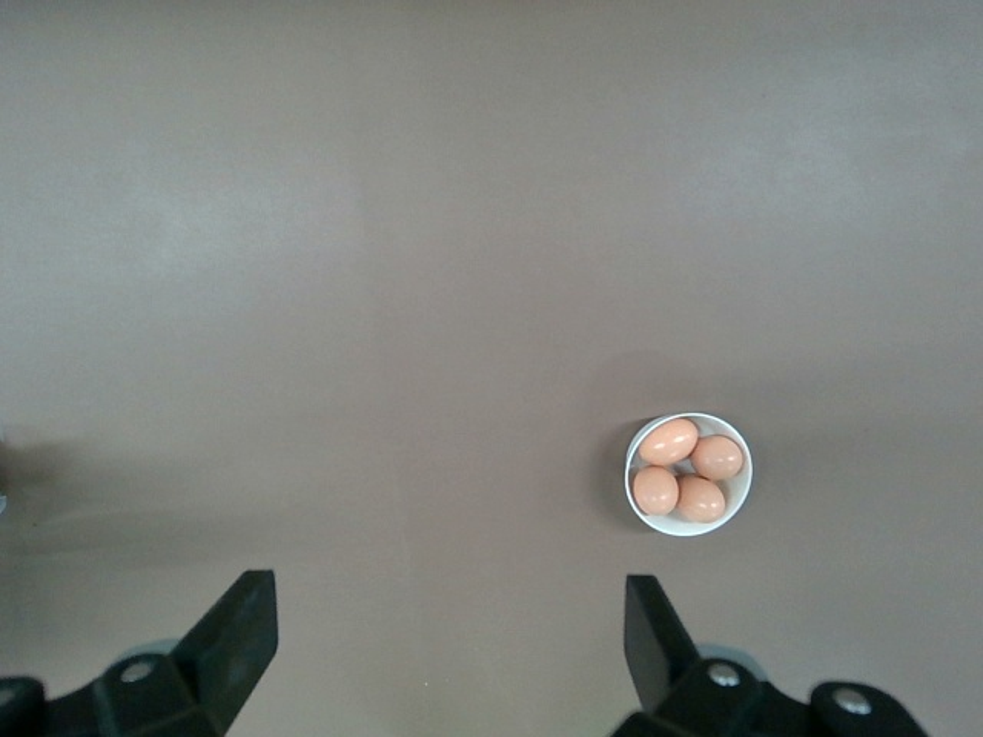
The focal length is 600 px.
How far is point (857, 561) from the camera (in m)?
0.607
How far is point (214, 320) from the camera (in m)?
0.560
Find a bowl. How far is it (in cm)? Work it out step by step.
Pixel: (734, 487)
Edges: (624, 475), (751, 475)
Size in the image = 751 - 624 = 127 px
Physical size ≈ 11.7 cm
Depth = focal length × physical size / size in the image = 600 × 11.7 / 127 = 55.3 cm
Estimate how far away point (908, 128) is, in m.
0.543
